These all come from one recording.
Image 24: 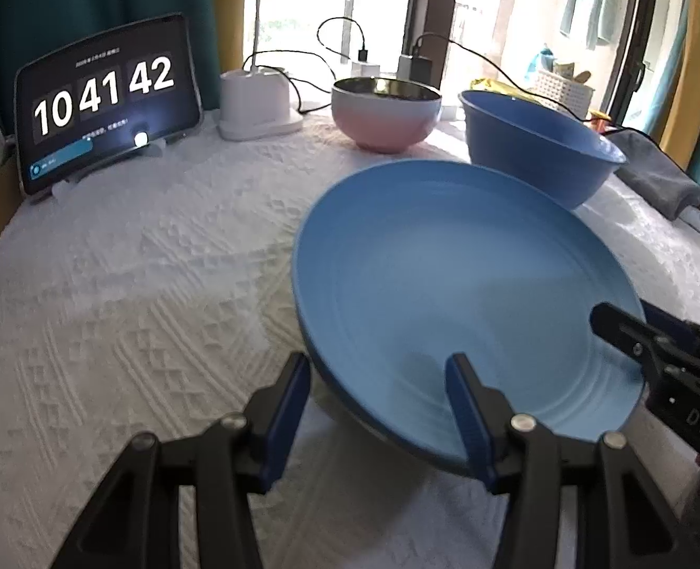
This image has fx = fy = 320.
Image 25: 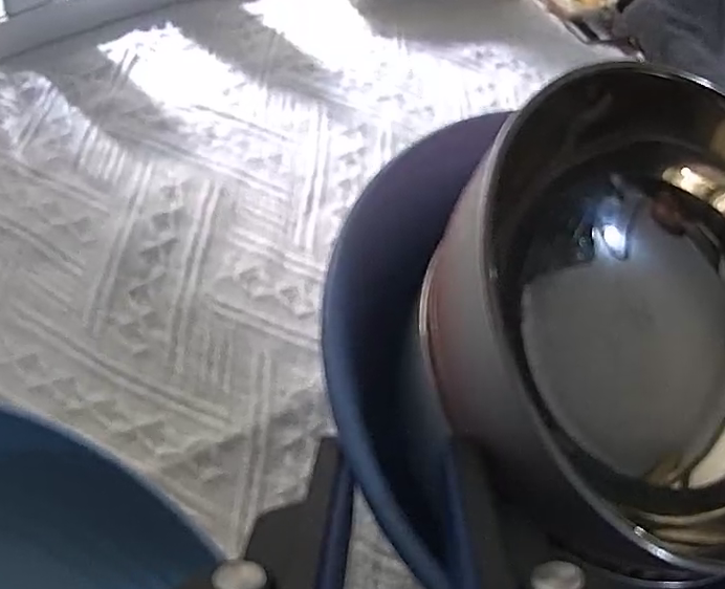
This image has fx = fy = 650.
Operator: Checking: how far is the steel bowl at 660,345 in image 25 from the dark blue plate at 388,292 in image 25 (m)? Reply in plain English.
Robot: I get 0.071 meters.
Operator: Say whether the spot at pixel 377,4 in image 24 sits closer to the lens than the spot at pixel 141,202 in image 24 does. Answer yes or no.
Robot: no
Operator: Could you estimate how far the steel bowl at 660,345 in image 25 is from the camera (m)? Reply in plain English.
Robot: Roughly 0.151 meters.
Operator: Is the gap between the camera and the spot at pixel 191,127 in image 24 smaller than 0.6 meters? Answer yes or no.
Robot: yes
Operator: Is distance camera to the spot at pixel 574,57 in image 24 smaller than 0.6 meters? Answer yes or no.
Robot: no
